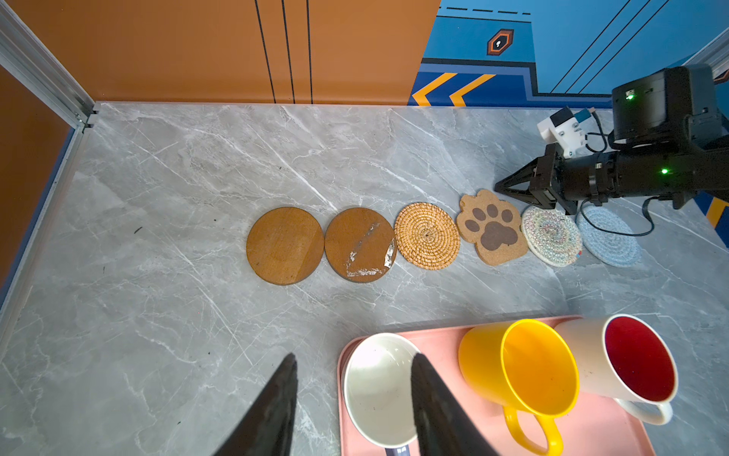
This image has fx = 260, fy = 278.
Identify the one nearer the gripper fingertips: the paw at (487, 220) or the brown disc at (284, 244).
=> the brown disc
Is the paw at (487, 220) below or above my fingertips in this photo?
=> above
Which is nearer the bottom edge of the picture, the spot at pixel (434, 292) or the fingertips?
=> the fingertips
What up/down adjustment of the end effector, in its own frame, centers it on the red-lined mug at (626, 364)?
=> 20.1cm down
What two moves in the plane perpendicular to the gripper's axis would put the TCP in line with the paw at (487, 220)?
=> 22.4cm right and 9.9cm down
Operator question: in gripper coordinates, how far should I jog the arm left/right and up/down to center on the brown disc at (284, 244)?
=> 9.7cm left and 10.1cm down
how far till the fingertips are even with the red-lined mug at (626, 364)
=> approximately 14.5cm
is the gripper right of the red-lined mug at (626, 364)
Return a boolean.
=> false
